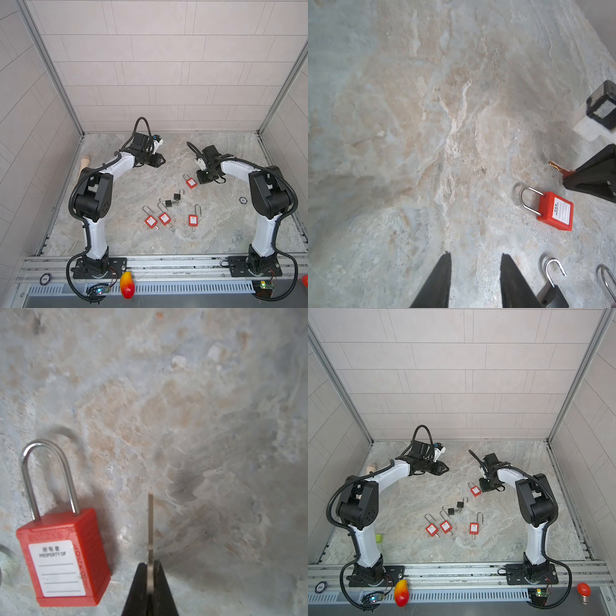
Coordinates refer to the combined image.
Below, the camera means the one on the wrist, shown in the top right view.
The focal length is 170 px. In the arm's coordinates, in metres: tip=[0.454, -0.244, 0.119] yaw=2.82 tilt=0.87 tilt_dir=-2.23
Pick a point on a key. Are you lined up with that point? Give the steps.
Key: at (555, 165)
Spot straight below the gripper: (437, 246)
Error right in the image ~ 0.185 m
Error up in the image ~ 0.106 m
Image right, in the arm's axes = (cos(yaw), sin(yaw)) = (cos(2.82), sin(2.82)) = (-0.949, 0.316)
Image up, in the arm's axes = (-sin(yaw), cos(yaw)) = (-0.316, -0.949)
Move = error right * image right + error up * image up = 0.185 * (-0.949, 0.316) + 0.106 * (-0.316, -0.949) = (-0.209, -0.042) m
Goal = tip + move = (0.454, -0.244) + (-0.209, -0.042) = (0.245, -0.286) m
Distance to move = sqrt((-0.209)**2 + (-0.042)**2) = 0.213 m
Lined up (within 0.02 m)? 0.213 >= 0.02, so no
